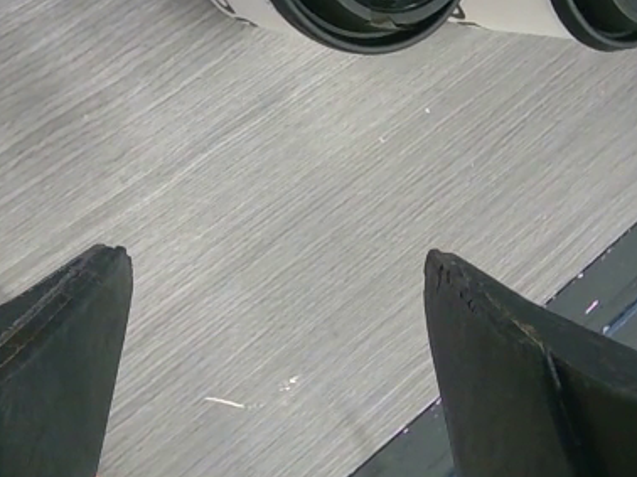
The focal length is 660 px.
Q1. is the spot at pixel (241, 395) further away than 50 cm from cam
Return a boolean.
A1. False

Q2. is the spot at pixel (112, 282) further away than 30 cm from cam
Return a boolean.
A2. False

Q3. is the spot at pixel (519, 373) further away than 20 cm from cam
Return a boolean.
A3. False

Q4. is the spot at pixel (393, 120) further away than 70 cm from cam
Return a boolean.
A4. False

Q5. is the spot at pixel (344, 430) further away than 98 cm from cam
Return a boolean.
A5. False

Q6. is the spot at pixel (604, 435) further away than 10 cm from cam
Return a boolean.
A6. False

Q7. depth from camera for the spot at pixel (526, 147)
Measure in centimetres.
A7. Roughly 42.7 cm.

